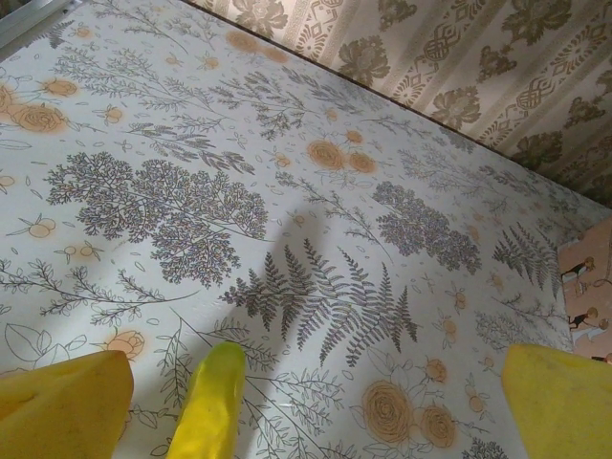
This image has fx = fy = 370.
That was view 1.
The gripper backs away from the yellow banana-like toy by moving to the right.
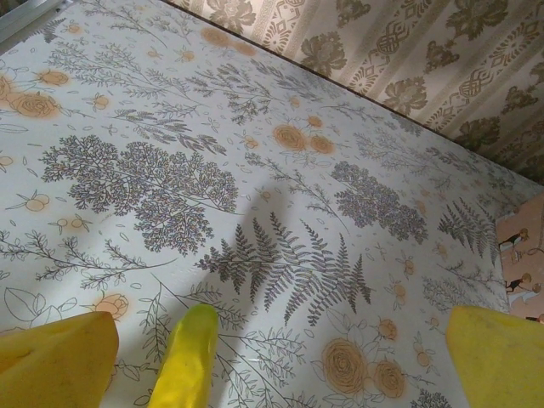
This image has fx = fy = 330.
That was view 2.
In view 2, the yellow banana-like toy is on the left.
